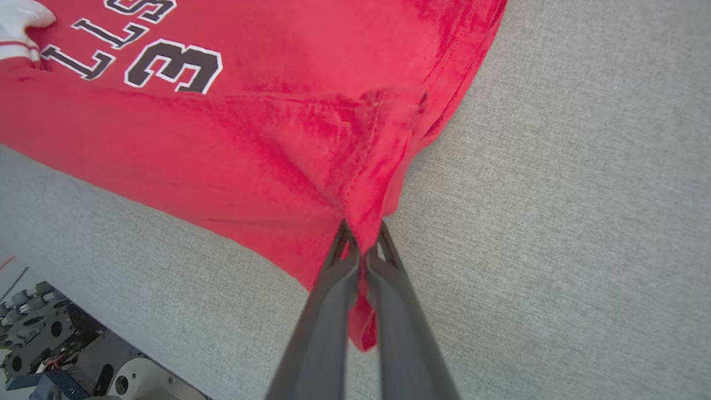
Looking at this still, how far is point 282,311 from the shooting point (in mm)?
177

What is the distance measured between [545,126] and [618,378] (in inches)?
5.42

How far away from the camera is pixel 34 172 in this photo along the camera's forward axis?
0.743 feet

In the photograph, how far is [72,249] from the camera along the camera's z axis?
217 mm

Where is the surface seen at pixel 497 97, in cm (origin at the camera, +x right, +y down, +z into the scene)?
(8.3, -6.0, 16.7)

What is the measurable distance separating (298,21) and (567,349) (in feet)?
0.805

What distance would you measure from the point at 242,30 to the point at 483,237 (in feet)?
0.661

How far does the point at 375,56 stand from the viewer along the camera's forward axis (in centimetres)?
17.3

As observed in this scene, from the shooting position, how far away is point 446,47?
6.61 inches

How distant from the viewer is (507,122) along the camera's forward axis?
6.48 inches

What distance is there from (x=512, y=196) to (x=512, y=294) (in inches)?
2.09

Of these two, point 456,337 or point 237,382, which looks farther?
point 237,382

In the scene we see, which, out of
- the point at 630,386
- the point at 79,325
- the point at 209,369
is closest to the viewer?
the point at 630,386

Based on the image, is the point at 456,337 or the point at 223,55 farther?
the point at 223,55

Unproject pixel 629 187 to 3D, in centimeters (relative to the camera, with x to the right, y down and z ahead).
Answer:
(14.8, -0.7, 15.1)

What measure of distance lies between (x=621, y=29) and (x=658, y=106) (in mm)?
52

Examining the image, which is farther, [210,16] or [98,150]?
[210,16]

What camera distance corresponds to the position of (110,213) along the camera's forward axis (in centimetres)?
20.7

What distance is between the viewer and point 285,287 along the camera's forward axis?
17.8cm

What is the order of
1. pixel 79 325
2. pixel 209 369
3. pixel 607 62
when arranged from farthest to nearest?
pixel 79 325 > pixel 209 369 > pixel 607 62

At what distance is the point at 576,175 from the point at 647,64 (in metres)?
0.083

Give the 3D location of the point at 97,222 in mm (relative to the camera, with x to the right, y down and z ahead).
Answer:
(-198, 17, 210)

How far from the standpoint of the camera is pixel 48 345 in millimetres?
416
